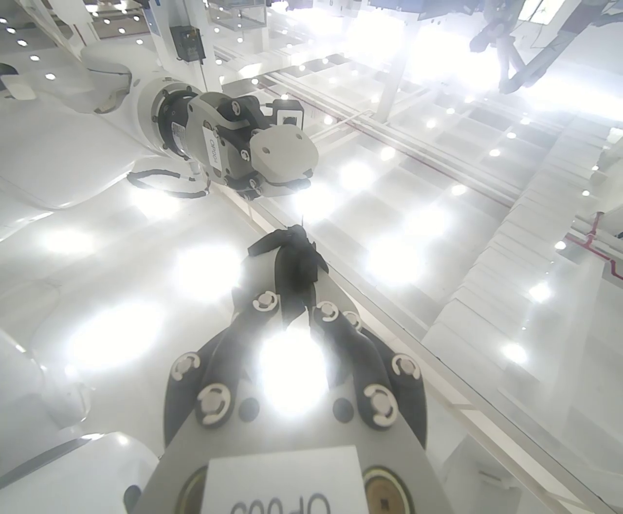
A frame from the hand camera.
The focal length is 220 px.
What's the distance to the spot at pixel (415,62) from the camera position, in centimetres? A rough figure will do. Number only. 543
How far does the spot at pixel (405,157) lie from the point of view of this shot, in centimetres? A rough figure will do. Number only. 635
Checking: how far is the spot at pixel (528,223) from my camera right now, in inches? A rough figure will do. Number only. 181
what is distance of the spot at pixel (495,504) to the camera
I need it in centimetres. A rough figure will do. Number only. 434
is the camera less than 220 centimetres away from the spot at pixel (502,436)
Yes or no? No
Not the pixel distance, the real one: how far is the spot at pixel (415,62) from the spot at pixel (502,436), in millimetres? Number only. 8617
